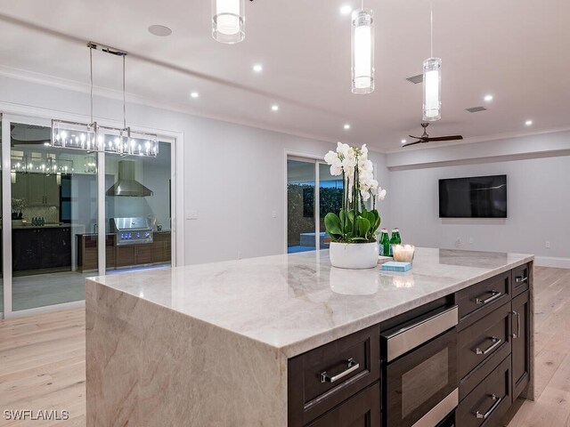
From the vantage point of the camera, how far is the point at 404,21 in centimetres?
294

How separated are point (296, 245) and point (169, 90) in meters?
3.74

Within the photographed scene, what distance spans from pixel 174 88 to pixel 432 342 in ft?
13.6

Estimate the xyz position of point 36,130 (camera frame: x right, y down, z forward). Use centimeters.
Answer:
(-276, -92, 418)

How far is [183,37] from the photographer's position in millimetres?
3211

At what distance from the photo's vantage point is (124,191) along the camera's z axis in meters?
4.83

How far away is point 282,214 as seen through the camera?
670 cm

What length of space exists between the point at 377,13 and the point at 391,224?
7.01 metres

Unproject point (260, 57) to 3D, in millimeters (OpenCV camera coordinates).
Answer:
(-234, -1494, 3609)

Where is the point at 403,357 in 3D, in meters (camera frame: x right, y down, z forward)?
(0.37, 0.45, 1.18)

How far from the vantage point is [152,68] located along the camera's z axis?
153 inches

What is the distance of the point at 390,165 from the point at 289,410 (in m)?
8.80

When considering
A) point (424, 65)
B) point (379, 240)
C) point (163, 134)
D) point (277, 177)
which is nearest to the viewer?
point (424, 65)

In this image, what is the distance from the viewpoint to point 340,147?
5.97 feet

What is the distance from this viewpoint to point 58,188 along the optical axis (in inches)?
171

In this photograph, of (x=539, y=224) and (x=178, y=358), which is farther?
(x=539, y=224)

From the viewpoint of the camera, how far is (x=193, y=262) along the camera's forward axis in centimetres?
539

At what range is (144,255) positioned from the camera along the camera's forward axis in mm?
5090

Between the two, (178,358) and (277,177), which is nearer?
(178,358)

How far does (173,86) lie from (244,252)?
2750mm

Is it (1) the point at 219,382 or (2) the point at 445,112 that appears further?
(2) the point at 445,112

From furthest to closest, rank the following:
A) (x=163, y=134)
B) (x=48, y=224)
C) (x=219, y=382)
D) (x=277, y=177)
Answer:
(x=277, y=177), (x=163, y=134), (x=48, y=224), (x=219, y=382)

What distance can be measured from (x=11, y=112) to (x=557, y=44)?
17.5ft
